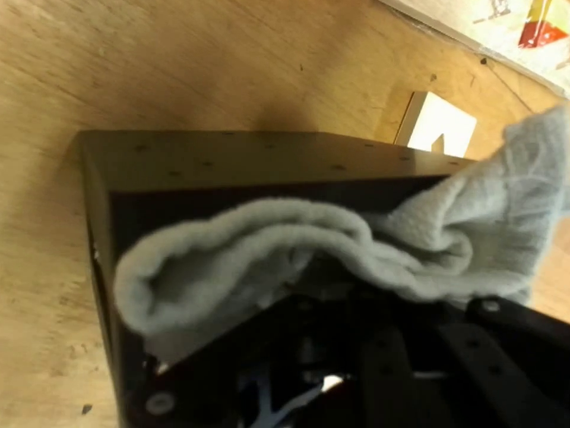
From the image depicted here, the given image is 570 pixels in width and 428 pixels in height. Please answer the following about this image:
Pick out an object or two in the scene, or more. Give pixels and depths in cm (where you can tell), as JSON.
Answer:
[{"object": "box", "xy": [265, 158]}, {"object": "cloth", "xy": [324, 219], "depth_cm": 10.6}]

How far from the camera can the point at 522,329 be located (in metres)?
0.11

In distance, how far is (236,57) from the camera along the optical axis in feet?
0.75

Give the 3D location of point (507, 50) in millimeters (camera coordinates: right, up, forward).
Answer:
(151, 111, 295)

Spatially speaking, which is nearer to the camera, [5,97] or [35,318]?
[5,97]

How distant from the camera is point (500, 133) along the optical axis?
13.20 inches

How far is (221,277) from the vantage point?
0.10m

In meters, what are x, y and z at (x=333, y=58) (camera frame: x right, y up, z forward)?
(0.029, 0.091, 0.254)

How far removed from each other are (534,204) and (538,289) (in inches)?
13.90

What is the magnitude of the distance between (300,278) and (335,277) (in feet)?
0.04

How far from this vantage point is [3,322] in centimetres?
21.3

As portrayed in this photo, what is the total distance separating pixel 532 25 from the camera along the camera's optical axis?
0.29 meters

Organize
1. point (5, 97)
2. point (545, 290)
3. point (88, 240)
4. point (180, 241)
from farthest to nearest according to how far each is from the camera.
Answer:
point (545, 290)
point (88, 240)
point (5, 97)
point (180, 241)

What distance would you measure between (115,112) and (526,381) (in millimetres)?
197

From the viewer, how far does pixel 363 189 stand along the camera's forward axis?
12.2 centimetres

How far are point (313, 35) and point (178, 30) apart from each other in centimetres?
7.6

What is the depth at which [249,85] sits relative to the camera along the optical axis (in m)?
0.24

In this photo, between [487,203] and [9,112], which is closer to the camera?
[487,203]
